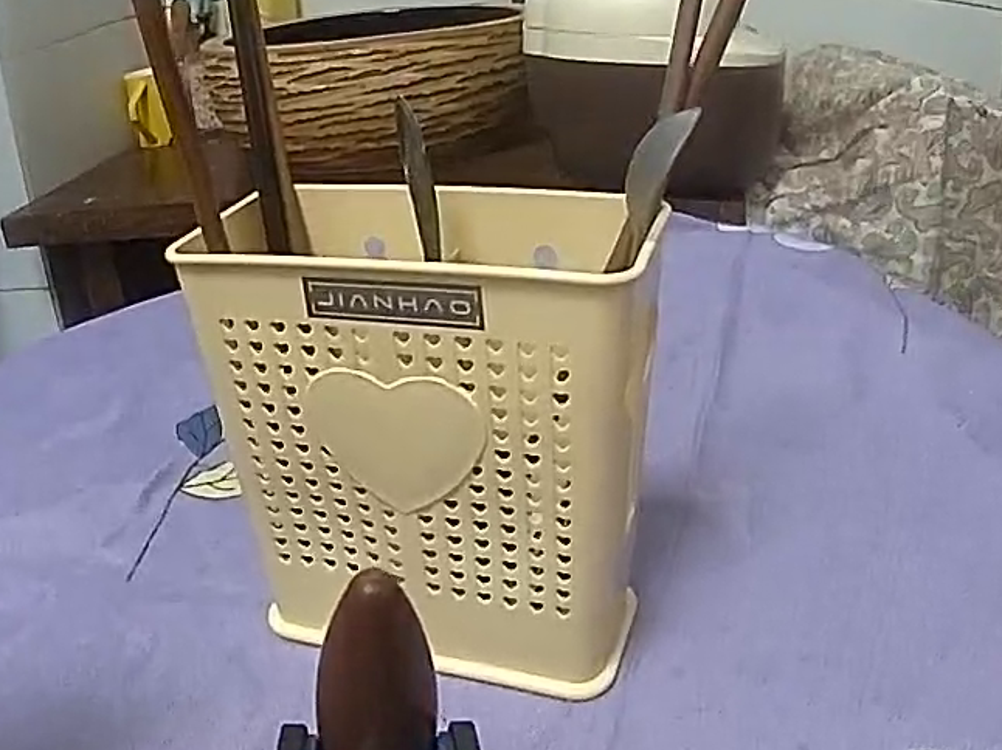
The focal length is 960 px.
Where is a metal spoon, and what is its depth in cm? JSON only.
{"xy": [393, 690], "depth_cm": 11.7}
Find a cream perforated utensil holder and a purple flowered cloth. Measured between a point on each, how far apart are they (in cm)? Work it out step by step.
Cream perforated utensil holder: pixel (445, 425), depth: about 27.3 cm
Purple flowered cloth: pixel (962, 712), depth: about 28.3 cm
Gap in the image plane: about 20.7 cm
Depth gap = 28.3 - 27.3 = 1.0 cm
Total distance = sqrt(gap in the image plane^2 + depth gap^2) = sqrt(20.7^2 + 1.0^2) = 20.7 cm
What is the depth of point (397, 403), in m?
0.275
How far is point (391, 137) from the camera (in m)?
0.880
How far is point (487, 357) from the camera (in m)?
0.254
